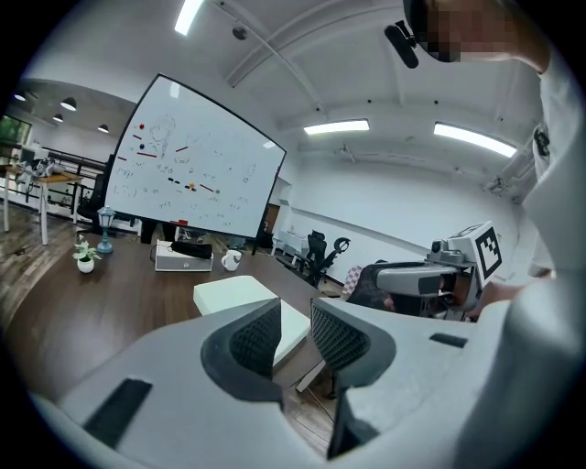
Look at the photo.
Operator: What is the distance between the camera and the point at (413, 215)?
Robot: 2.28 m
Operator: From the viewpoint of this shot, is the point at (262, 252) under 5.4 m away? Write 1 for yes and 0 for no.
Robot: 1
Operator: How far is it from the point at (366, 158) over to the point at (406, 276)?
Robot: 3.60 m
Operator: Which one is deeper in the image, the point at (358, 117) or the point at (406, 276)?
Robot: The point at (358, 117)
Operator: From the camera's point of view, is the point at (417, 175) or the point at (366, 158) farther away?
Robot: The point at (366, 158)
